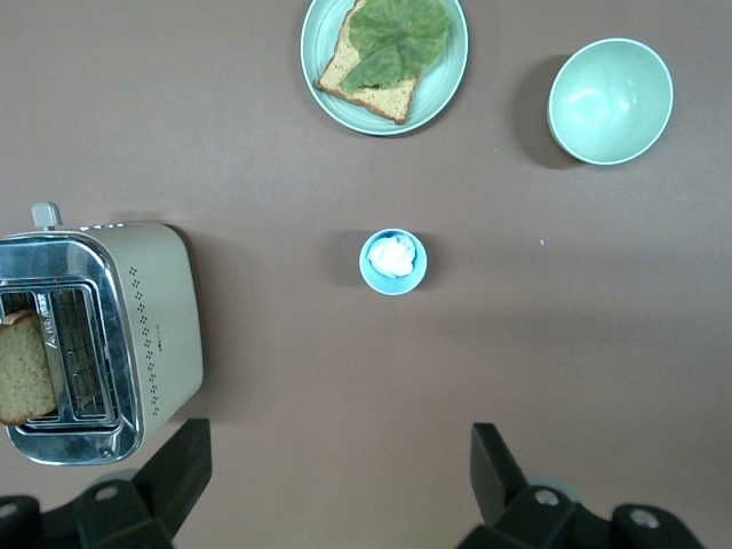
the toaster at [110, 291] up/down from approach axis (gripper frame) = 1.0 inches up.
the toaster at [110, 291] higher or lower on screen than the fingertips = Higher.
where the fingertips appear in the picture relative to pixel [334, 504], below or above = Above.
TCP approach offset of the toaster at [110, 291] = 11.0 inches.
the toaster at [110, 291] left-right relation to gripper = Left.
